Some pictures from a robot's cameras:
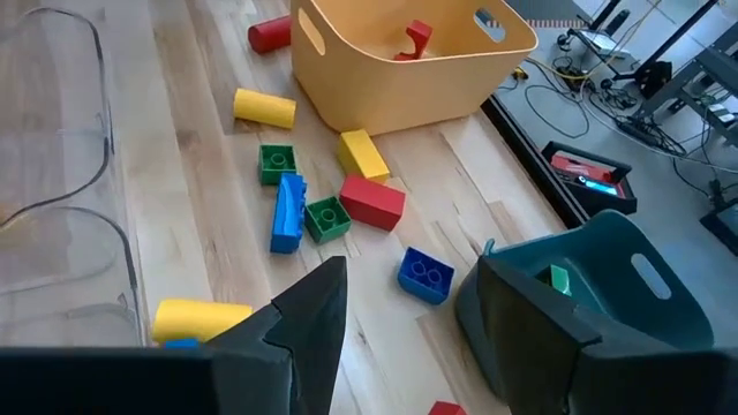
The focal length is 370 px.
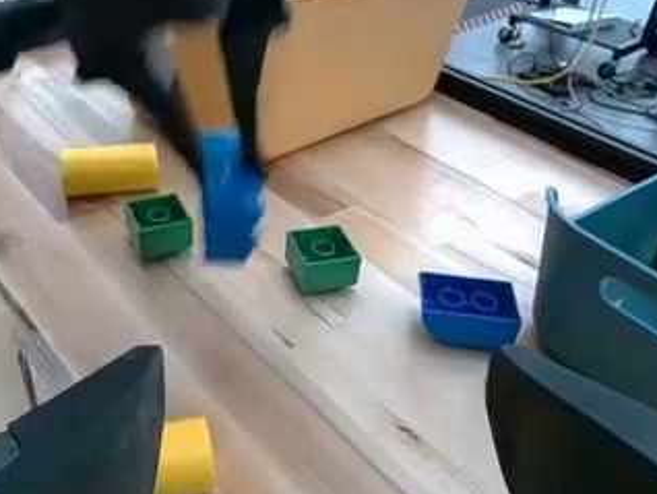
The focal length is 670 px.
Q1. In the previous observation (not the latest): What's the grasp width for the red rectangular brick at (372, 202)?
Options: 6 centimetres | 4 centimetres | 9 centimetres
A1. 4 centimetres

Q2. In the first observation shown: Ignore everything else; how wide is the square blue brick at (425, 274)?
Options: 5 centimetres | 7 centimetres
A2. 5 centimetres

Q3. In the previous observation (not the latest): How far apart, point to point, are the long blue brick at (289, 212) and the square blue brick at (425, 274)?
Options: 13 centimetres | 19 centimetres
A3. 13 centimetres

